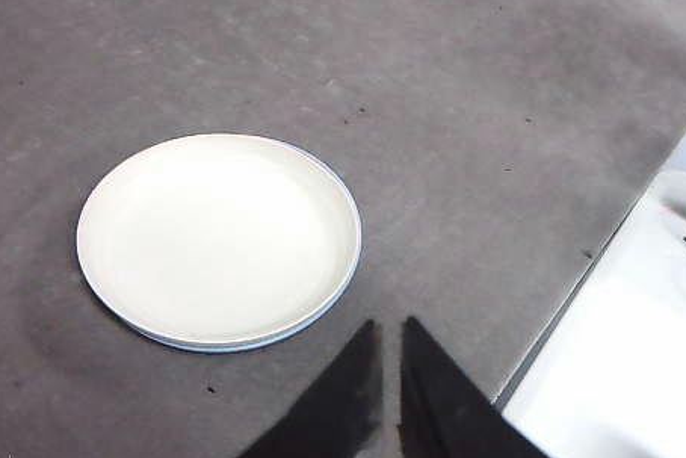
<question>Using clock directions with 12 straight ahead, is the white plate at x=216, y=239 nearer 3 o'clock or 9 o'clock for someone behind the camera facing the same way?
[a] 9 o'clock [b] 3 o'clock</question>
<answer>a</answer>
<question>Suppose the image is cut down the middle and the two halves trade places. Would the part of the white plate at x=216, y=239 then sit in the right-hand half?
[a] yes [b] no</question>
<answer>a</answer>
